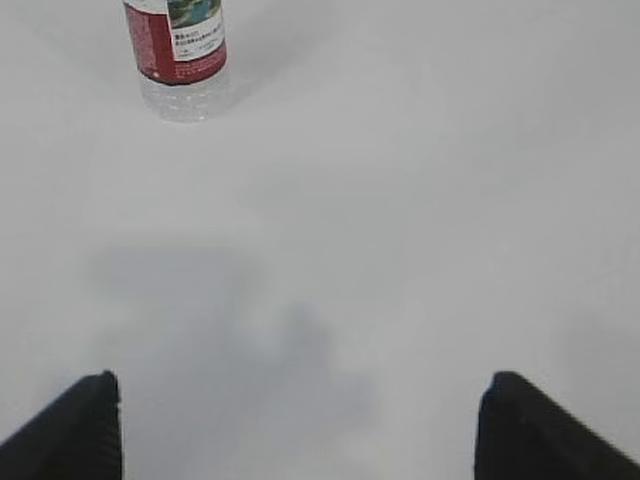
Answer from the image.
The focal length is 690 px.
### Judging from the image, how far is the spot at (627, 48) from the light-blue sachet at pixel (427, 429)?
Can't see any light-blue sachet

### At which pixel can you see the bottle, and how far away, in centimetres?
(173, 23), 42.1 cm

